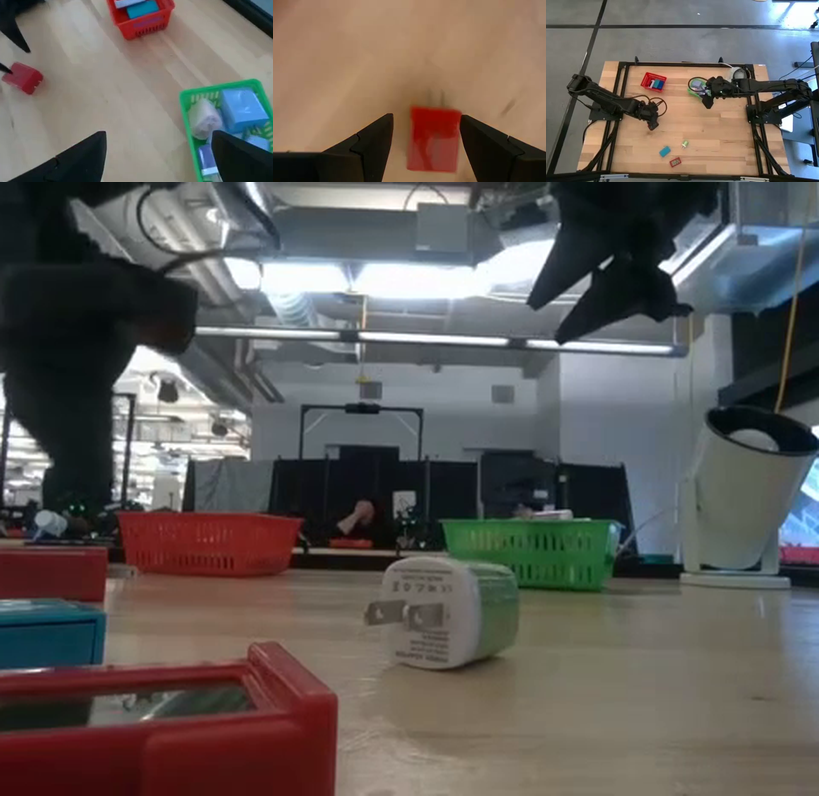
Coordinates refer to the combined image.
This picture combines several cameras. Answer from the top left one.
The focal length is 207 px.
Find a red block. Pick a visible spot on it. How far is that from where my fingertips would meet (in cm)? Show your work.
Where the fingertips would meet: pixel (162, 139), depth ≈ 10.9 cm
Red block: pixel (24, 77), depth ≈ 37.6 cm
Ahead = object depth - fingertip depth = 37.6 - 10.9 = 26.7 cm
Right of the fingertips ≈ -22.6 cm
Down from the fingertips ≈ -6.8 cm
Straight-line distance = √(ahead² + right² + down²) = √(26.7² + (-22.6)² + (-6.8)²) = 35.6 cm
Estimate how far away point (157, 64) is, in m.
0.384
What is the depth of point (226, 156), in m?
0.091
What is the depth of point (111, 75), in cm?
38.7
